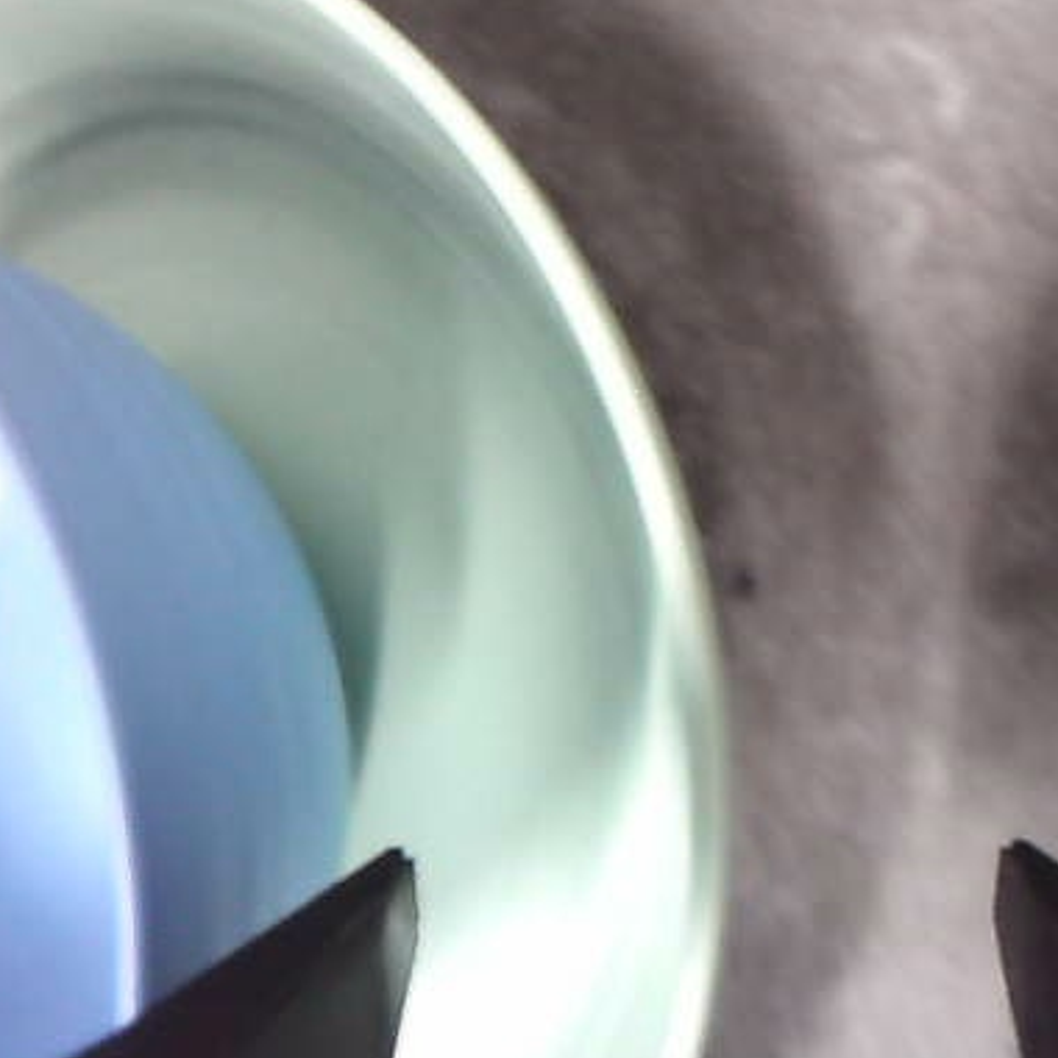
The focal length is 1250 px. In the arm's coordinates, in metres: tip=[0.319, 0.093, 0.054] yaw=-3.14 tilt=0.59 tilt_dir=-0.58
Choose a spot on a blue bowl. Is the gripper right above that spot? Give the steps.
Blue bowl: pixel (174, 778)
Where the gripper would land: (747, 868)
Offset right in the image ≈ -0.038 m
Offset up in the image ≈ 0.012 m
Image right, in the arm's axes = (cos(yaw), sin(yaw)) = (cos(-3.14), sin(-3.14)) = (-1.000, -0.002)
Image up, in the arm's axes = (-sin(yaw), cos(yaw)) = (0.002, -1.000)
Move = offset right × image right + offset up × image up = -0.038 × (-1.000, -0.002) + 0.012 × (0.002, -1.000) = (0.038, -0.012) m
New position = tip + move = (0.319, 0.093) + (0.038, -0.012) = (0.357, 0.081) m
Length of the move = √(0.038² + (-0.012)²) = 0.040 m
Lined up (within 0.02 m)? 0.040 ≥ 0.02, so no
